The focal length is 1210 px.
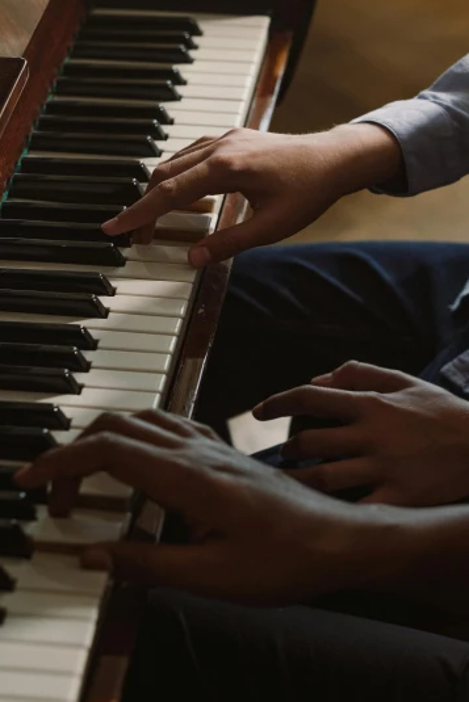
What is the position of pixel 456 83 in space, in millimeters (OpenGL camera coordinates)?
(257, 310, -1395)

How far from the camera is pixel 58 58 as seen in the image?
1482mm

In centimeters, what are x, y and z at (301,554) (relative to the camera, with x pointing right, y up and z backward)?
(5, -15, -92)

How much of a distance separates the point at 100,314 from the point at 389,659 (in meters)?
0.42

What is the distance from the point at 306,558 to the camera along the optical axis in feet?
3.01

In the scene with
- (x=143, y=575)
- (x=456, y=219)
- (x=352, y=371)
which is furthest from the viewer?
(x=456, y=219)

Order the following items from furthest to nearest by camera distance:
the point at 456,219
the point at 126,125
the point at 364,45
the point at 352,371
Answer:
1. the point at 364,45
2. the point at 456,219
3. the point at 126,125
4. the point at 352,371

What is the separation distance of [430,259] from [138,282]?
0.46 meters

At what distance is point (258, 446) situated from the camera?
2.06 metres

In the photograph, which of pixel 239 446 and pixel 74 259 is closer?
pixel 74 259

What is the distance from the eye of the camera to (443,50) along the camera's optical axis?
308 cm

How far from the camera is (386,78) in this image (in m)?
2.97

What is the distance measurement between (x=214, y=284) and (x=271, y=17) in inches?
21.2

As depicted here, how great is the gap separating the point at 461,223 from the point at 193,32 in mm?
1197

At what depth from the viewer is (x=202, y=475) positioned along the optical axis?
0.91m

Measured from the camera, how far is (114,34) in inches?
60.3

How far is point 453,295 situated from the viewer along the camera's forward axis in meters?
1.47

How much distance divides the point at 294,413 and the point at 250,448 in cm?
93

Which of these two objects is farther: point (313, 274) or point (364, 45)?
point (364, 45)

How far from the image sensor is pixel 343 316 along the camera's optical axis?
1.46 metres

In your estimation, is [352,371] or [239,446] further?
[239,446]

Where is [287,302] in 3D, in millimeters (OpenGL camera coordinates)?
(64, 59, -1477)

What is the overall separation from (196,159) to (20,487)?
0.42m
